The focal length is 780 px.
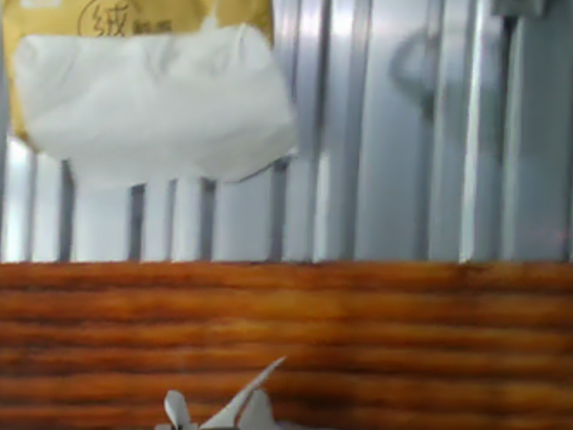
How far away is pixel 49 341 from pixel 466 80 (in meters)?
0.27

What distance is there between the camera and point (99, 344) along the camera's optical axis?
1.396 ft

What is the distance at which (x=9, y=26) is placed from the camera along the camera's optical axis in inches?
14.53

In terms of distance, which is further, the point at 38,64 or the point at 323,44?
the point at 323,44

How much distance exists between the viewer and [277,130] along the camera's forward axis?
39.2 cm

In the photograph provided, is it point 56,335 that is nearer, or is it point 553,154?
point 56,335

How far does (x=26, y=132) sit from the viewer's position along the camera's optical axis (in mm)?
372

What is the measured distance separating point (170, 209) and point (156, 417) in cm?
11.6

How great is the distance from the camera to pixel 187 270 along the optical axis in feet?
1.41

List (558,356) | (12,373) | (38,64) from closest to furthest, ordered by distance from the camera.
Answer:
(38,64)
(12,373)
(558,356)

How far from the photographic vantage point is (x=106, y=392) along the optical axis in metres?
0.42

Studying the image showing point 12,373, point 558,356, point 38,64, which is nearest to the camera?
point 38,64

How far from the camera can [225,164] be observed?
0.41m

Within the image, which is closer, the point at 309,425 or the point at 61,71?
the point at 61,71

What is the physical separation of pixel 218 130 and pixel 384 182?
10.8 cm

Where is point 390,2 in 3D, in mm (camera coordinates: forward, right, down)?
(446, 57, -118)

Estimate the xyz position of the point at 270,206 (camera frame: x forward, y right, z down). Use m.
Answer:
(0.437, -0.009, -0.005)

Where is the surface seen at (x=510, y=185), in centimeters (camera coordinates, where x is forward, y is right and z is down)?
(44.9, 12.2, -1.6)

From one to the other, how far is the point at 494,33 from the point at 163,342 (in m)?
0.25

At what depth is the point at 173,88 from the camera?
1.229 feet

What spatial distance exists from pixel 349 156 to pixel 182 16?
0.411ft

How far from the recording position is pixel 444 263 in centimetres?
44.4

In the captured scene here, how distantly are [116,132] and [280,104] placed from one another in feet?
0.27
